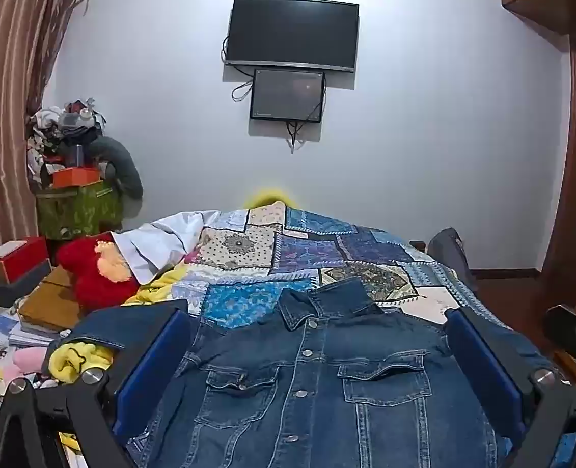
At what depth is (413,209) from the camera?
6.215 ft

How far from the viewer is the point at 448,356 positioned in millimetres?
427

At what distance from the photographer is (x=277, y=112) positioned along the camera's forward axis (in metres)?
1.661

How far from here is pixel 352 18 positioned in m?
1.475

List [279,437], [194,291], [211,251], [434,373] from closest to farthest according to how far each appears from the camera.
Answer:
[279,437] < [434,373] < [194,291] < [211,251]

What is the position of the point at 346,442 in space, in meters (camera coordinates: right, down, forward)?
(0.057, 0.226, 0.279)

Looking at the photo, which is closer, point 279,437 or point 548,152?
point 279,437

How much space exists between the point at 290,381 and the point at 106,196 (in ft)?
5.598

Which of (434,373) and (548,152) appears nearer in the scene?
(434,373)

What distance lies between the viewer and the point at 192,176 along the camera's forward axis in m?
1.862

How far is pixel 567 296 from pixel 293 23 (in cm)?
259.3

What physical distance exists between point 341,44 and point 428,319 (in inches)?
62.12

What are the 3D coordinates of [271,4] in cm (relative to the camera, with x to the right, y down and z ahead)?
(-13.1, -132.3, 146.1)

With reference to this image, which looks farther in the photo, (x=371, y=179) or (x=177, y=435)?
(x=371, y=179)

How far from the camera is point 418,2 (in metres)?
1.456

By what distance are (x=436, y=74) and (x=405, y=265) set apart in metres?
1.443

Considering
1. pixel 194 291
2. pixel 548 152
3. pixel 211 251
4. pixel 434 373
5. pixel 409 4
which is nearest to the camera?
pixel 434 373

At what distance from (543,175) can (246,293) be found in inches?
92.85

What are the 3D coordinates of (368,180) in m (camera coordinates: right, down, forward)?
(0.489, -0.330, 1.847)

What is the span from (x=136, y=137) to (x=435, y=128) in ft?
6.234

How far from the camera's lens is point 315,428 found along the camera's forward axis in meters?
0.315

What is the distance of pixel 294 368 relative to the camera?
1.560 ft

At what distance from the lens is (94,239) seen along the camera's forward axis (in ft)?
2.605
